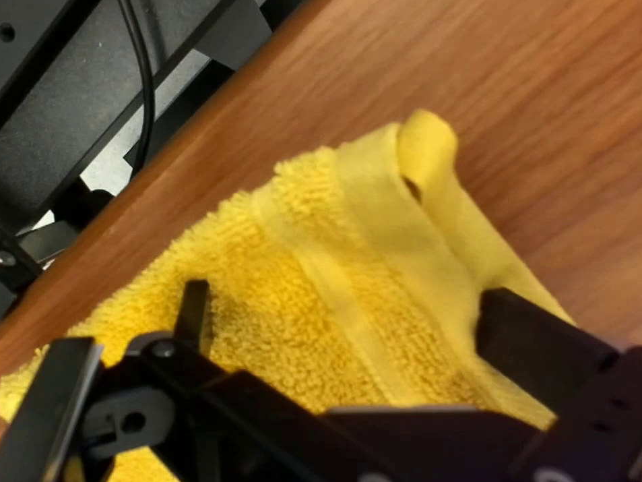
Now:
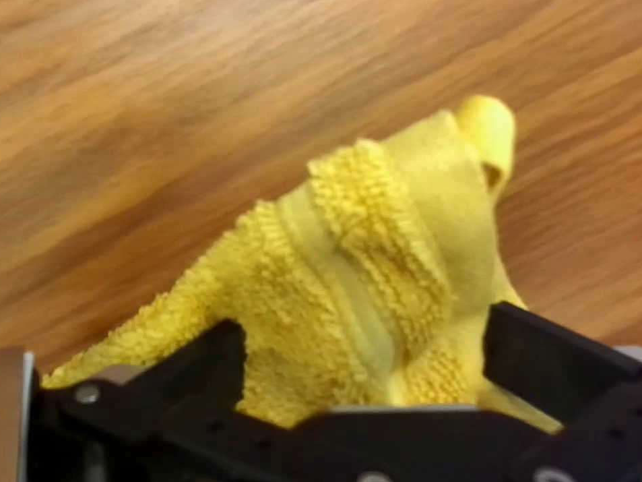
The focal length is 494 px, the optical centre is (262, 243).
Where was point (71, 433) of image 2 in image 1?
on the gripper
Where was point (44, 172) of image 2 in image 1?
out of view
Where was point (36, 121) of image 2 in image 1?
out of view
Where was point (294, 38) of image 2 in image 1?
out of view
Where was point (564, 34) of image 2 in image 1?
out of view
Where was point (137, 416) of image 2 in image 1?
on the gripper
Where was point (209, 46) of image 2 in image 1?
out of view
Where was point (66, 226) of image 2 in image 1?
out of view
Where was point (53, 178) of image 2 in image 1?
out of view
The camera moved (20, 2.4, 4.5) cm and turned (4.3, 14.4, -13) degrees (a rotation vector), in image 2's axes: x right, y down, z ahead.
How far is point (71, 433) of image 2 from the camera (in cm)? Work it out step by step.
Match in image 1: it moves with the camera, so can't triangulate
Estimated depth: about 8.8 cm
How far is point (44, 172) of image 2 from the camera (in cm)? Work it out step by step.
Match in image 1: out of view, so can't triangulate
Estimated depth: about 13.1 cm
